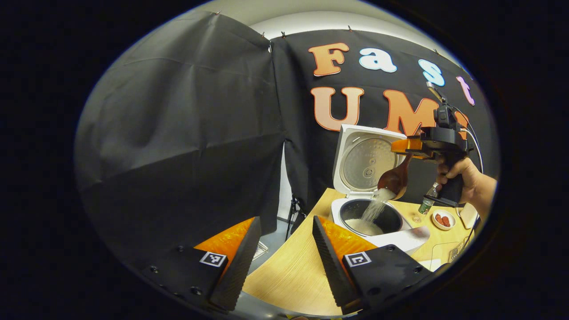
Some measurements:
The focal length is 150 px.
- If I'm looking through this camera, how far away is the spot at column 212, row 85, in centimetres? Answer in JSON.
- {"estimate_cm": 45.2}
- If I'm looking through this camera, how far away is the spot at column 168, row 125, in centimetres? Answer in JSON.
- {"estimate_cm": 33.1}
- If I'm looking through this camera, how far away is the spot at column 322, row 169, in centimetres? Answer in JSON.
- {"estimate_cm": 99.7}
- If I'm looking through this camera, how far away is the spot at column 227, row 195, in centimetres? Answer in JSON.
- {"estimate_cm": 63.1}
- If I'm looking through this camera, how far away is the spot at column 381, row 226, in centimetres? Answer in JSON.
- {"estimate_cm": 37.4}
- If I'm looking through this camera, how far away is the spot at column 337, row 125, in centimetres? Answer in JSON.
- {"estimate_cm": 80.2}
